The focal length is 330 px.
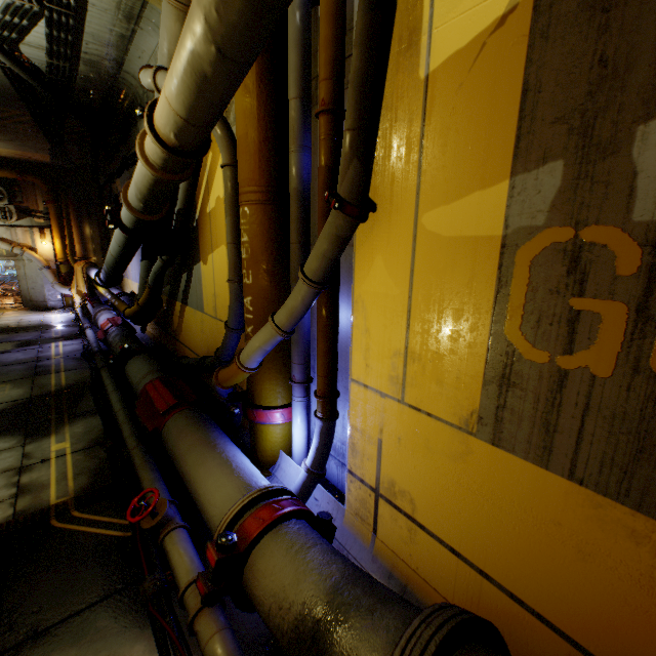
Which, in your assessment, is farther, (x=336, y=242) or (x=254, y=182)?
(x=254, y=182)

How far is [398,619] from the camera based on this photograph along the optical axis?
6.37 feet

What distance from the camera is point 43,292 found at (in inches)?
666

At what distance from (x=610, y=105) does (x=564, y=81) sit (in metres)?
0.27

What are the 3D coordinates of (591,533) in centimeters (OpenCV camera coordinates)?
(151, 117, 187)

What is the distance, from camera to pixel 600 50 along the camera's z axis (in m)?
1.57

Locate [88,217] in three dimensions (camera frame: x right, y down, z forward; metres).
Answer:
(-12.61, -5.81, 17.28)

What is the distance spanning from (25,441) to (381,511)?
6145 millimetres

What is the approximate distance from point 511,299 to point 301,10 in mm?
3585

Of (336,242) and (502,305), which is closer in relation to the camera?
(502,305)

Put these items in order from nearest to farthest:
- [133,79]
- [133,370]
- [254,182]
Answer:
[254,182], [133,370], [133,79]

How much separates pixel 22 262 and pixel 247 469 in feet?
65.4

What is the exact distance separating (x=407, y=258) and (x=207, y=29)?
2.08m

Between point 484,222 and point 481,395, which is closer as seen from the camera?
point 484,222

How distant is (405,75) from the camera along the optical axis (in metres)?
2.40

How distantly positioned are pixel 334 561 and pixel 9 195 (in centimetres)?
2182

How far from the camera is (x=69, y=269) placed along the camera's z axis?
1717 cm

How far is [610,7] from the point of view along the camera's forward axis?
1.53 meters

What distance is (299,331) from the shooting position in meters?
4.10

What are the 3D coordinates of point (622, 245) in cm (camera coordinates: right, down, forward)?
(144, -40, 161)

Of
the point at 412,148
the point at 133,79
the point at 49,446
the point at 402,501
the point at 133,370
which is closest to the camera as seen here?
the point at 412,148

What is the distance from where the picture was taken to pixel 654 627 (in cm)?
171

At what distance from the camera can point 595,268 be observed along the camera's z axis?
1700 millimetres
